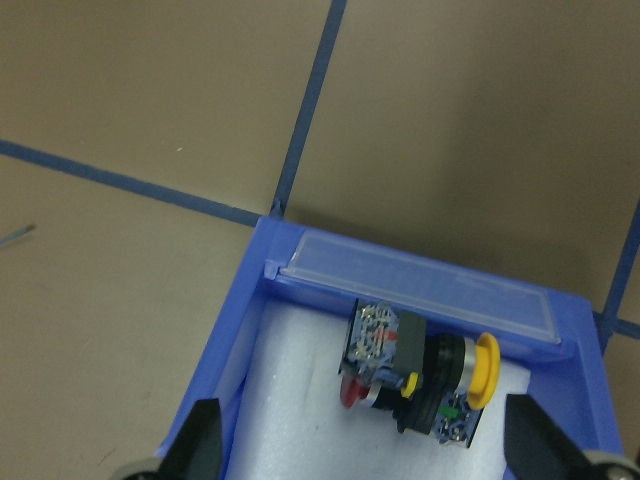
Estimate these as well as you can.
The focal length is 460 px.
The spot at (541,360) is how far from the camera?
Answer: I'd say 279 millimetres.
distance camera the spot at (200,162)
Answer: Estimated at 318 millimetres.
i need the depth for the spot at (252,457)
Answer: Approximately 292 millimetres.
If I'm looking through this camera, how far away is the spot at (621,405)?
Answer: Roughly 319 millimetres.
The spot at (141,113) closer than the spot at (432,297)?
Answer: no
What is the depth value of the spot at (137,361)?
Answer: That's 325 millimetres.
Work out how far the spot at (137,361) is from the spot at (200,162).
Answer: roughly 146 millimetres
